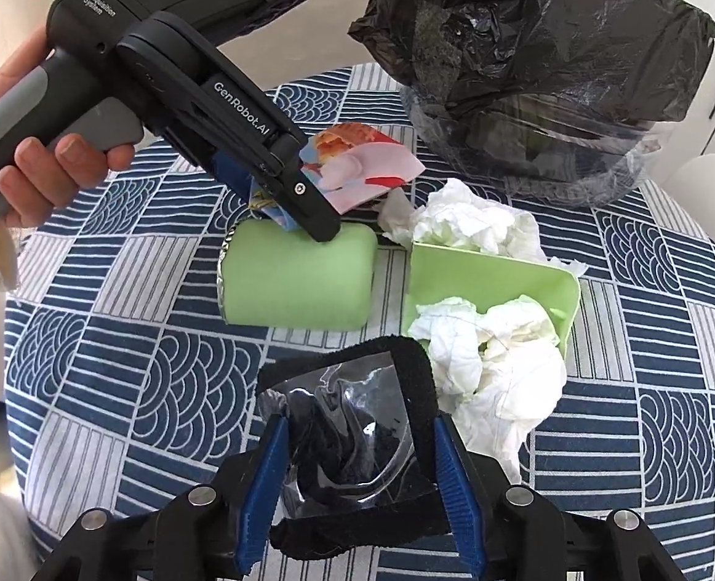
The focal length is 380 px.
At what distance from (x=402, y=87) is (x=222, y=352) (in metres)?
0.233

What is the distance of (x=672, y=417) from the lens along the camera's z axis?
0.162 metres

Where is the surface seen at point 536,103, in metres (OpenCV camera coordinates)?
(0.097, -0.105, 0.174)

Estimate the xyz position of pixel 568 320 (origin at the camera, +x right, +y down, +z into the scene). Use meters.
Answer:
(0.101, 0.013, 0.162)

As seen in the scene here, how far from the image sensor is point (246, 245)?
0.200 meters

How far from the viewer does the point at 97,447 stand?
0.171 meters

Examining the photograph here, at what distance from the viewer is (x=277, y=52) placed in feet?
1.694

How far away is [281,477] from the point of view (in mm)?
99

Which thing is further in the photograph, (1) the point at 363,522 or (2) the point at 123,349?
(2) the point at 123,349

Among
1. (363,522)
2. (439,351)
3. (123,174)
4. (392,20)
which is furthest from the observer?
(123,174)

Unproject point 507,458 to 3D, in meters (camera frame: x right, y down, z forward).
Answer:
(0.059, 0.064, 0.128)

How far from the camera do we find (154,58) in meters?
0.096

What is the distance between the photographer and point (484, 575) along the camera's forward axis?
0.057 metres

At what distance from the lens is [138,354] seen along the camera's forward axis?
0.205 meters

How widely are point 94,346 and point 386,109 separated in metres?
0.323

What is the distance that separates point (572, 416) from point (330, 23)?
2.117ft

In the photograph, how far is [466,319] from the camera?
0.527 ft

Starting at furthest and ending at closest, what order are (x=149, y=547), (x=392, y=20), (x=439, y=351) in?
(x=392, y=20) → (x=439, y=351) → (x=149, y=547)

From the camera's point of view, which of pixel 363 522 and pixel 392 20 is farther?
pixel 392 20

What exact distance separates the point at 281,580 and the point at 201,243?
0.715 feet

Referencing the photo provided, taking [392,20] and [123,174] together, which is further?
[123,174]

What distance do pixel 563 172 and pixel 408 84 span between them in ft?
0.403

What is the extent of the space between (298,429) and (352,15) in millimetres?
667
